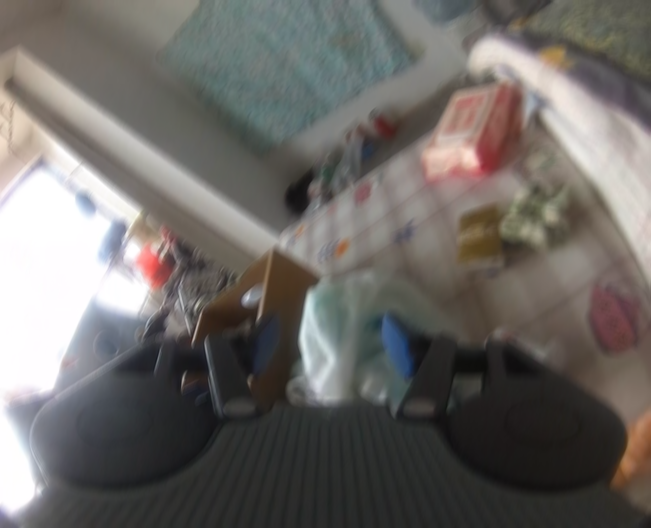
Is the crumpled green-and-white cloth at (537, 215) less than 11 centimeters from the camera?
No
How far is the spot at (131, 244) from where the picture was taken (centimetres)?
226.2
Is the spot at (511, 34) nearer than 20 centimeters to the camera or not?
No
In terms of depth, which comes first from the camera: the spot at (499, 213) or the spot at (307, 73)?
spot at (499, 213)
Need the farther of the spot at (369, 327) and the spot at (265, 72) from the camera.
spot at (265, 72)
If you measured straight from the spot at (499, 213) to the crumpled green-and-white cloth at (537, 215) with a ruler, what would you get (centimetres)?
5.4
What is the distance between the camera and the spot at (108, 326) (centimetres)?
185.6
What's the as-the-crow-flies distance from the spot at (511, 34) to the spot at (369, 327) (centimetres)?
55.5
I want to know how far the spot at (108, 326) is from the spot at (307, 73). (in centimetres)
231.7
